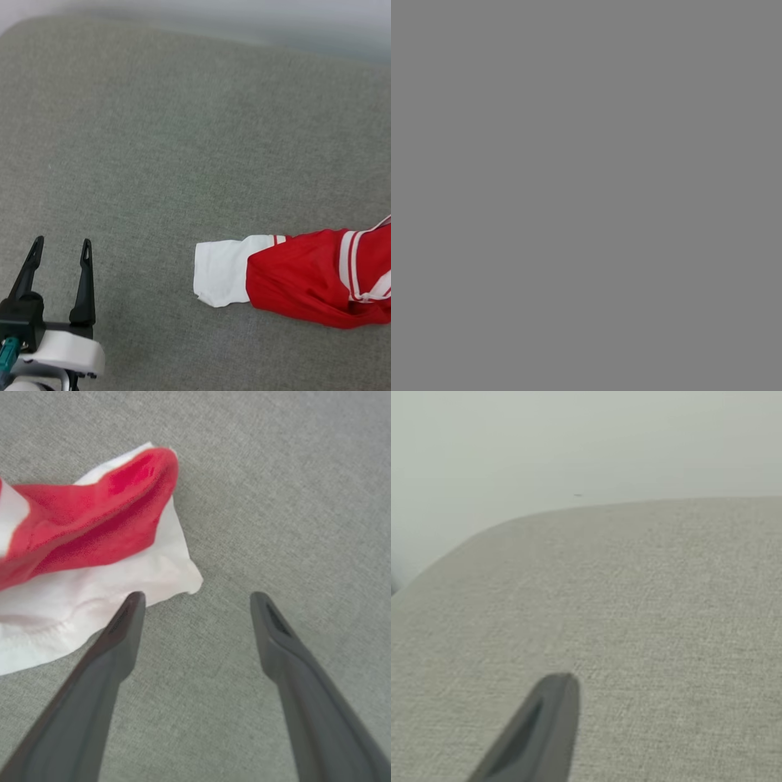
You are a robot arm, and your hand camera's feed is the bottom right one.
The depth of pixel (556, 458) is 0.75 metres.
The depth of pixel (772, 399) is 0.61 metres.
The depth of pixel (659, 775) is 0.23 metres.
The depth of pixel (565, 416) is 0.71 metres.
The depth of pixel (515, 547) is 0.49 metres.
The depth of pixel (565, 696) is 0.10 metres.
